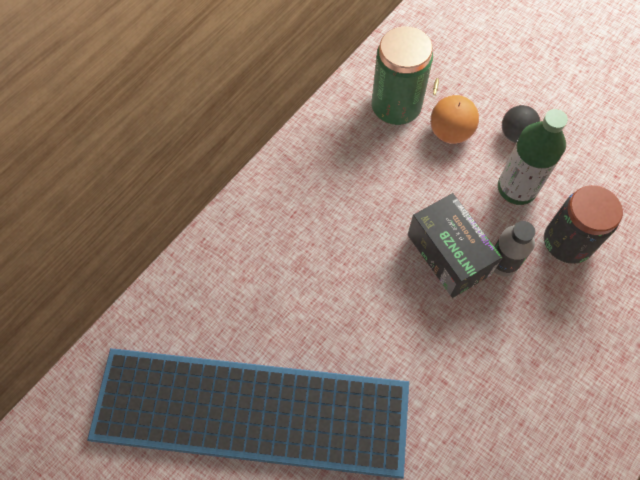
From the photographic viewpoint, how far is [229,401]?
896mm

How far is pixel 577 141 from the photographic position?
108.2cm

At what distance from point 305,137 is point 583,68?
20.19 inches

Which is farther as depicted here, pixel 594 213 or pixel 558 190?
pixel 558 190

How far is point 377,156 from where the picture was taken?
1.07m

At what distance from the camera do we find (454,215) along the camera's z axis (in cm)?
94.7

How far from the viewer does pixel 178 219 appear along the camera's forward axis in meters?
1.51

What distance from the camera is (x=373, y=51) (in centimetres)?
116.4

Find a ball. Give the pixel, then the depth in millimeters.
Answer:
(518, 121), 1033 millimeters

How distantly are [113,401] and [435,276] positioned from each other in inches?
19.80

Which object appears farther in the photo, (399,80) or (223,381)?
(399,80)

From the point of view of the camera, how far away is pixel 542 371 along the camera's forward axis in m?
0.93

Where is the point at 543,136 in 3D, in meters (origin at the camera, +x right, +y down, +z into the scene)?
(0.309, -0.143, 0.891)

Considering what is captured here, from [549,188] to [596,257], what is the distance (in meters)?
0.13

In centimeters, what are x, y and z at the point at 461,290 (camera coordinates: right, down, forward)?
(21.0, 7.5, 95.7)

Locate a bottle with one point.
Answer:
(514, 247)

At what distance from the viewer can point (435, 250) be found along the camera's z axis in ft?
3.07

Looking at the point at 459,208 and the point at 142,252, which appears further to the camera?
the point at 142,252

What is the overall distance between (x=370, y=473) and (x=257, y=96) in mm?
911
